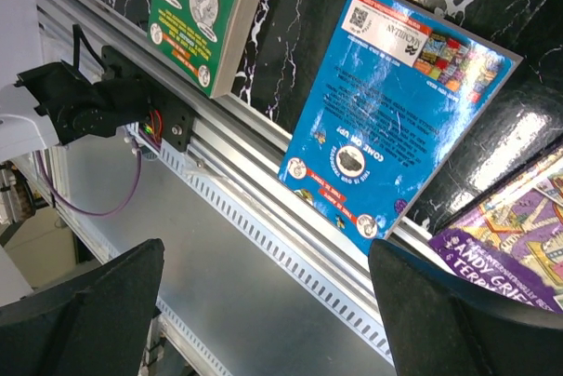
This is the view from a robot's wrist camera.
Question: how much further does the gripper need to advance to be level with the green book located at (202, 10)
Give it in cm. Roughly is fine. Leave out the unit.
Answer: 30

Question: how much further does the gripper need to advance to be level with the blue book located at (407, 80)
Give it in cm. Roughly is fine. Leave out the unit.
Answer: 16

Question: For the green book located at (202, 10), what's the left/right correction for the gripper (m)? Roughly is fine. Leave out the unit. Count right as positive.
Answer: -0.06

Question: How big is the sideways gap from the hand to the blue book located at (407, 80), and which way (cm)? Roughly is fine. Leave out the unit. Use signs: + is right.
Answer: 11

